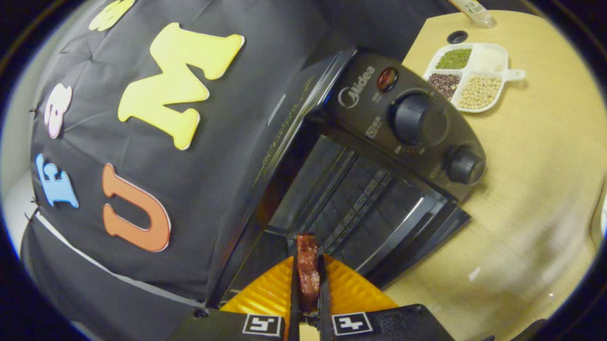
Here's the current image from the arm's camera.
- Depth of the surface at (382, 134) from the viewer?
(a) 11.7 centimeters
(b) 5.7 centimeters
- a
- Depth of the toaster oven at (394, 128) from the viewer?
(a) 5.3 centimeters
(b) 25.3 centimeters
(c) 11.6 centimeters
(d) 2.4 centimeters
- c
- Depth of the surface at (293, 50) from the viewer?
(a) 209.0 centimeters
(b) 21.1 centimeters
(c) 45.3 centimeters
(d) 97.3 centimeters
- c
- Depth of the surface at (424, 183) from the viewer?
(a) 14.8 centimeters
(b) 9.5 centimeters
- a
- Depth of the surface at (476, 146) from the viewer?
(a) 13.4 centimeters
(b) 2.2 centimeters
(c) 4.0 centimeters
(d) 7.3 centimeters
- a
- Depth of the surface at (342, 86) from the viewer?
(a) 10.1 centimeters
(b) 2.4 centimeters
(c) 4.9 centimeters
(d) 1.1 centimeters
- a
